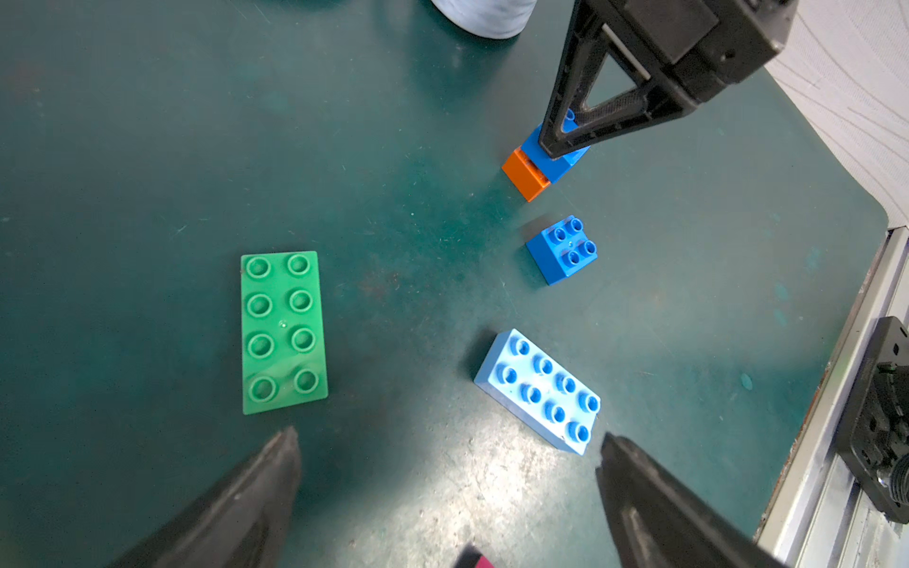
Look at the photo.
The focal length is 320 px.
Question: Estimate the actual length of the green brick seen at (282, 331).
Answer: 63mm.

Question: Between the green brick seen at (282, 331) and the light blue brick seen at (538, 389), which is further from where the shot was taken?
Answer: The light blue brick.

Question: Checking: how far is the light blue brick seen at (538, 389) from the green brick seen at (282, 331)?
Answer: 125mm.

